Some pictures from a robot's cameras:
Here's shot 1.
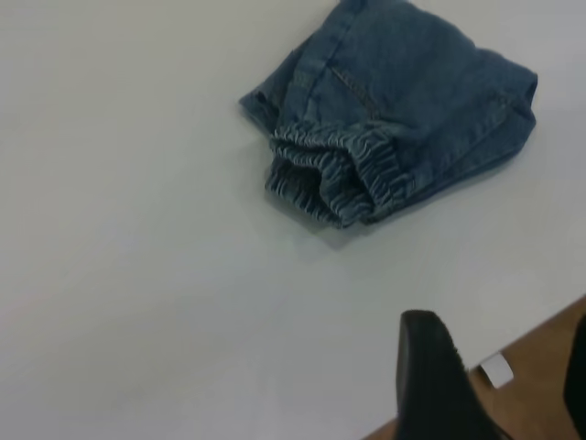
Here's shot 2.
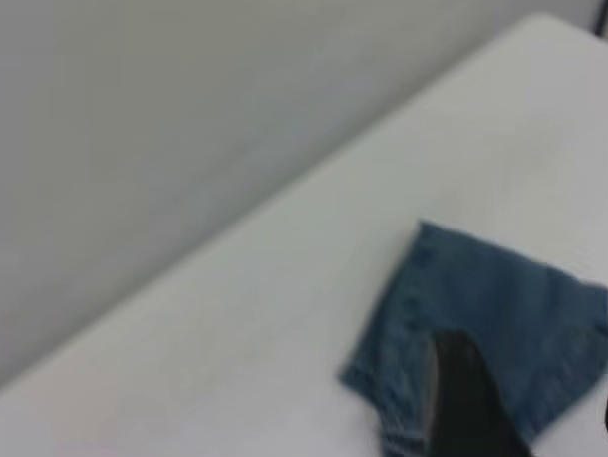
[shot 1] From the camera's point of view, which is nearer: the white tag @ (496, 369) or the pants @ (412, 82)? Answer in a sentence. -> The white tag sits closer.
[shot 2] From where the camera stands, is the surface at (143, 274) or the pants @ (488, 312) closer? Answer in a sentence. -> That's the pants @ (488, 312).
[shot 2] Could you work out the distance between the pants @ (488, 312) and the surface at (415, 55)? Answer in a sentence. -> My estimate is 41.8 cm.
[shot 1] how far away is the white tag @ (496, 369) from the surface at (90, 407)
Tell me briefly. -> Straight line: 32.2 cm.
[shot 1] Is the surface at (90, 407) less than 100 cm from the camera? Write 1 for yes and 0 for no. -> 1
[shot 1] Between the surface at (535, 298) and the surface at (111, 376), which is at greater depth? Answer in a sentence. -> The surface at (535, 298) lies farther out.
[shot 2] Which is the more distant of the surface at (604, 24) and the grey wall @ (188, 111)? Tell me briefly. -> The surface at (604, 24), I'd say.
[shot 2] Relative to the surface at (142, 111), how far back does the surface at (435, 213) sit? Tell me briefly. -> 10.5 cm more distance.
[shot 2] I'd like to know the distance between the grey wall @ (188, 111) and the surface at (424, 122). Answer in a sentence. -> That's roughly 34.5 cm.
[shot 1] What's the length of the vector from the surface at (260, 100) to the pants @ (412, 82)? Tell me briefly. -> Around 15.0 cm, point to point.
